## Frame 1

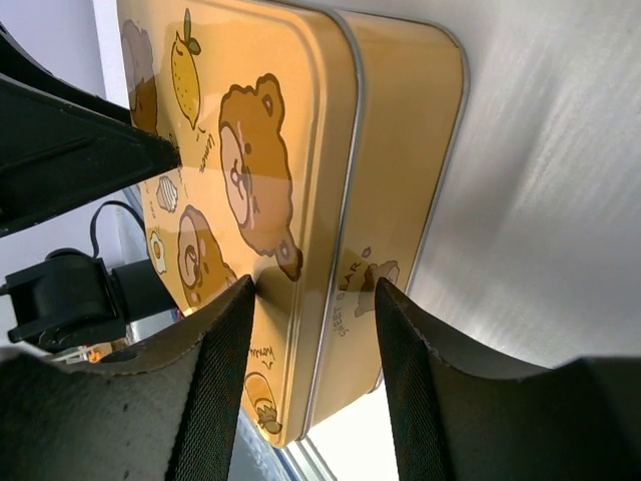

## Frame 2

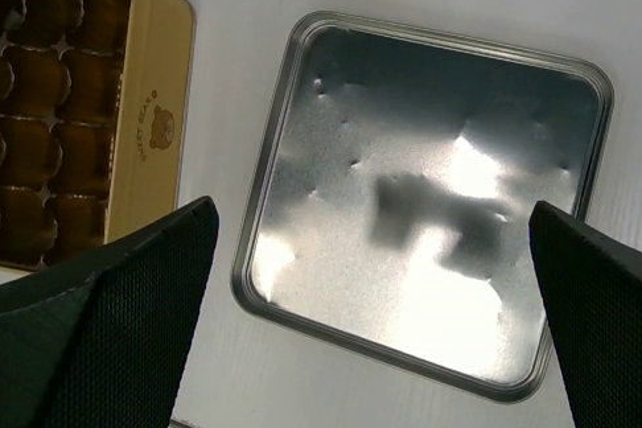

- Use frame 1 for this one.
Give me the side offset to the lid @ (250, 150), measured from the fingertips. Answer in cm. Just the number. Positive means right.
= -2.0
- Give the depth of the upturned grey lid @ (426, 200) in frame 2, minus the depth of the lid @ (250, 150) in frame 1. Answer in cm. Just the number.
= 16.9
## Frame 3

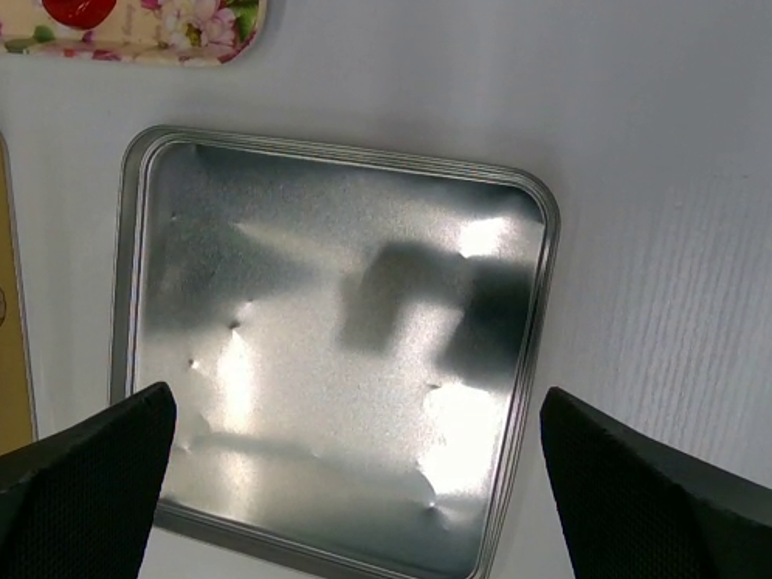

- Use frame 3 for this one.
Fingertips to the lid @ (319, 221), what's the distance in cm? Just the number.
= 12.4
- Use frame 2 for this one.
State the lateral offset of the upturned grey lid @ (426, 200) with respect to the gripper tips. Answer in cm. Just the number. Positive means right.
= 2.8
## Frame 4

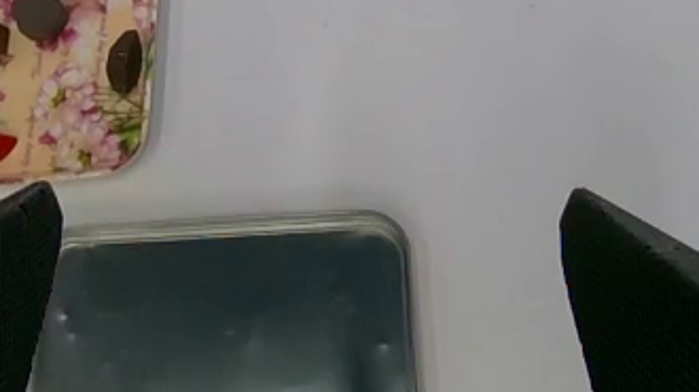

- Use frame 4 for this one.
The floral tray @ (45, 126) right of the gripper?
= No
